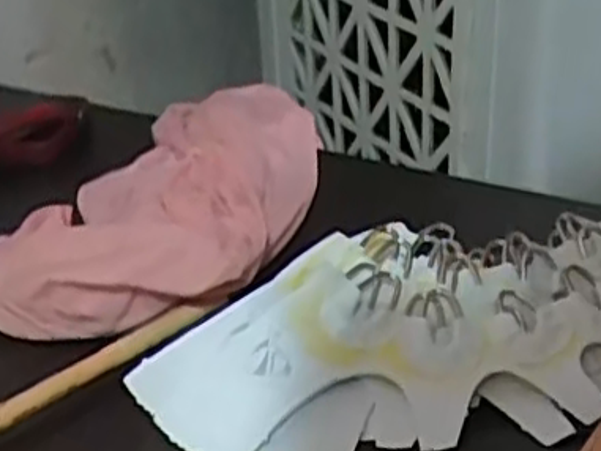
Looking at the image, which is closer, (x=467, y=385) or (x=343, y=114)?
(x=467, y=385)

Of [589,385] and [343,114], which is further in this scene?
[343,114]

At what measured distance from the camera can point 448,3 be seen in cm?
57.6

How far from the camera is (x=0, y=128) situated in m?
0.528

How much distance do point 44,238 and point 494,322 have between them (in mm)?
202

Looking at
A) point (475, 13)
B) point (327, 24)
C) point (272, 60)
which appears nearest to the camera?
point (475, 13)

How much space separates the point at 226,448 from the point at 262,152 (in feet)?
0.570

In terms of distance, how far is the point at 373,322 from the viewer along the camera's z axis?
0.386 meters

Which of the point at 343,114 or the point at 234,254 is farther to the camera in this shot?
the point at 343,114

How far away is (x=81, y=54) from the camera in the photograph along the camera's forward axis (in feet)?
2.512

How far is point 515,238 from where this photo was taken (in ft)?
1.333

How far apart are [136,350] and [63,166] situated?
8.80 inches

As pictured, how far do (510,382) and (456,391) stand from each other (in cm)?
2.2

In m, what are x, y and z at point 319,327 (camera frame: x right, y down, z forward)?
(0.008, 0.042, 0.379)

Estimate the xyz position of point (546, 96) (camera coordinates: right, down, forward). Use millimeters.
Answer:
(186, -98, 692)

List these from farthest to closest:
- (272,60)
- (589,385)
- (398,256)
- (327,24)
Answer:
(272,60)
(327,24)
(398,256)
(589,385)

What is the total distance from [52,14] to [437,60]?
0.309 meters

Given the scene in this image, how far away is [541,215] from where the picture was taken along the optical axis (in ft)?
1.631

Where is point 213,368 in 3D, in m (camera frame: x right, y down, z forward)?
(-0.034, 0.056, 0.366)

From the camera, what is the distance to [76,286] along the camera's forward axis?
0.401 meters

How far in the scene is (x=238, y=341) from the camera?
0.370 m

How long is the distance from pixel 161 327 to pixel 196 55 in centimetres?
46.3

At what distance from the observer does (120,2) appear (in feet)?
2.621
